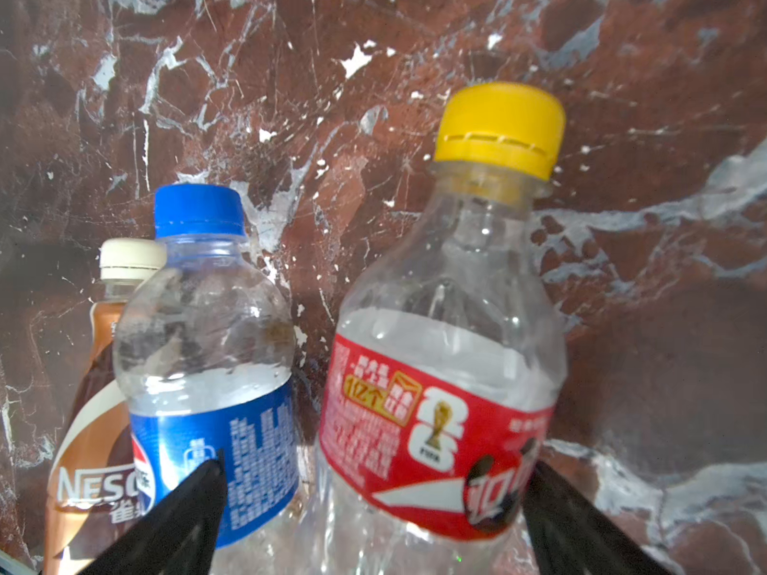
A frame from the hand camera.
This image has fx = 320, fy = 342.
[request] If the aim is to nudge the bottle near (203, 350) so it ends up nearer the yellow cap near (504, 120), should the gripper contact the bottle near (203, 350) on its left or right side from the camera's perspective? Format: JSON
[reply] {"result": "left"}
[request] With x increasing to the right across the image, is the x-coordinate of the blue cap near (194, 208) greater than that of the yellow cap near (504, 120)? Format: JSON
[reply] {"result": "no"}
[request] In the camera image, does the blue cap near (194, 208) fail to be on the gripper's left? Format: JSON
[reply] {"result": "no"}
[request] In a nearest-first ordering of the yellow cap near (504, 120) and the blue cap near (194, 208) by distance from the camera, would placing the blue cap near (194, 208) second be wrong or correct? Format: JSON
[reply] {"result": "correct"}
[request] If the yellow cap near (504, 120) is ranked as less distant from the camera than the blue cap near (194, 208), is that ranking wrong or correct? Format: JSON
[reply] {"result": "correct"}
